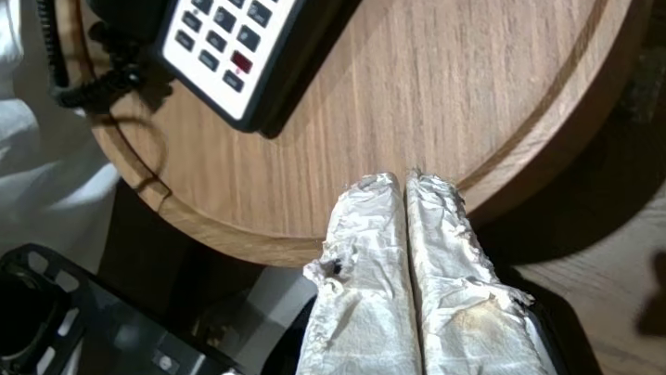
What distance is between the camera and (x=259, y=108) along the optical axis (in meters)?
0.35

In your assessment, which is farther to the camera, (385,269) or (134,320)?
(134,320)

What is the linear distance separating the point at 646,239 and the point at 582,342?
174 millimetres

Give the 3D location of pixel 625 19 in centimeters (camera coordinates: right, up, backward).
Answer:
(13.8, 7.9, -28.3)

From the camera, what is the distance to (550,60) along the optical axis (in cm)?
30.3

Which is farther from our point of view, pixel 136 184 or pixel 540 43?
pixel 136 184

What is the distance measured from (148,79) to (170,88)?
0.068 feet

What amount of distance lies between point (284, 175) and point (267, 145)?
0.076 ft

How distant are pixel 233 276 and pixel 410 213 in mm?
820

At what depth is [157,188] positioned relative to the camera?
427 millimetres

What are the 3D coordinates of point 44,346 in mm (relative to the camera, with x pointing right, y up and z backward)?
(-300, -166, -616)

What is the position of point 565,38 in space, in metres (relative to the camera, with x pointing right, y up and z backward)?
(0.116, 0.074, -0.300)

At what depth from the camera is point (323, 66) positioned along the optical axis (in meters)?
0.36

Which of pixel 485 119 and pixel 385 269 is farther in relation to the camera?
pixel 485 119

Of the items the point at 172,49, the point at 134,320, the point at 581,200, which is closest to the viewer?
the point at 172,49

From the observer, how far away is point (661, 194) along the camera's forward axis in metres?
0.79

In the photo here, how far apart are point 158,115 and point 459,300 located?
1.231 feet

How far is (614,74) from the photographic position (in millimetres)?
305

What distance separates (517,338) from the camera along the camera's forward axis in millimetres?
82

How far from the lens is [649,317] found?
80.2 cm

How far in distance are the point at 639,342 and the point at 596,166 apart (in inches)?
10.03

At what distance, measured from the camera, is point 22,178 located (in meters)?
0.69

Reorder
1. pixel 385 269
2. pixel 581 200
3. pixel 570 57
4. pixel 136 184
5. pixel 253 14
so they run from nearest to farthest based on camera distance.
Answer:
pixel 385 269 < pixel 570 57 < pixel 253 14 < pixel 136 184 < pixel 581 200
